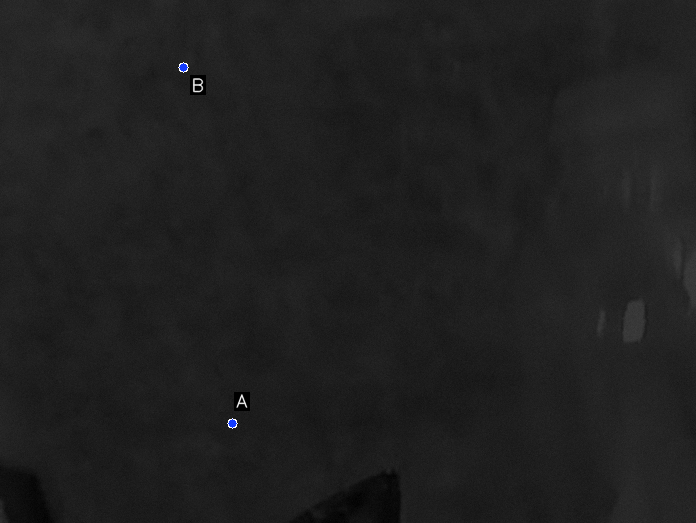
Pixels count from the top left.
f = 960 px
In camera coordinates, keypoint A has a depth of 0.175 m.
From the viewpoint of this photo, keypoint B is 0.164 m away.
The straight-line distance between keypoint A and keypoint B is 0.061 m.
